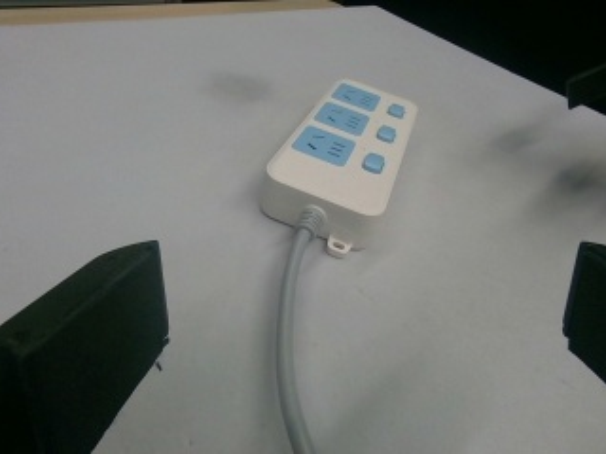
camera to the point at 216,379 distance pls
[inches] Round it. 7
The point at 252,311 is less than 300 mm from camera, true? yes
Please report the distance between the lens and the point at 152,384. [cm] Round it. 16
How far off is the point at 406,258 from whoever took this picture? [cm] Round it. 24
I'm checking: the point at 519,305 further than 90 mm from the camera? yes
